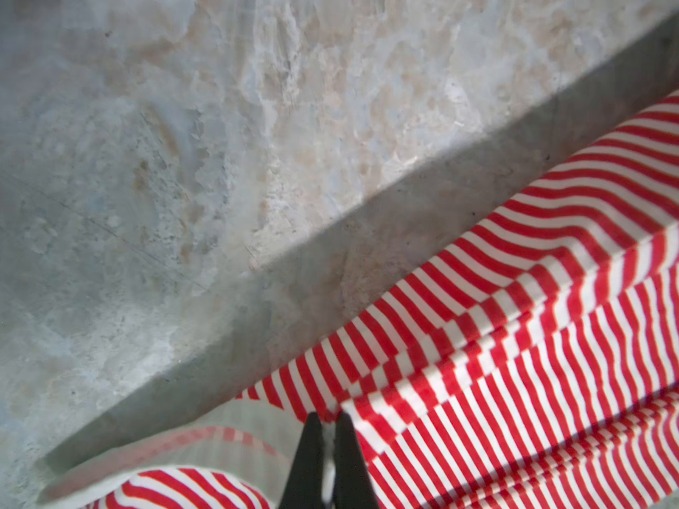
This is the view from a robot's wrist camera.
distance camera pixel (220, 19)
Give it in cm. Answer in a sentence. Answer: In camera coordinates, pixel (220, 19) has a depth of 10.8 centimeters.
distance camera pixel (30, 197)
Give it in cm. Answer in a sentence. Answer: In camera coordinates, pixel (30, 197) has a depth of 11.1 centimeters.
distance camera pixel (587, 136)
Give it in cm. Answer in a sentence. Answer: In camera coordinates, pixel (587, 136) has a depth of 14.4 centimeters.
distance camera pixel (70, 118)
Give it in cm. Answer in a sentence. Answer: In camera coordinates, pixel (70, 118) has a depth of 10.7 centimeters.
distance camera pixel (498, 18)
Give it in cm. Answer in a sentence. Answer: In camera coordinates, pixel (498, 18) has a depth of 12.5 centimeters.
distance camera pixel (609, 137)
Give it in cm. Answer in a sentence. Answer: In camera coordinates, pixel (609, 137) has a depth of 13.1 centimeters.
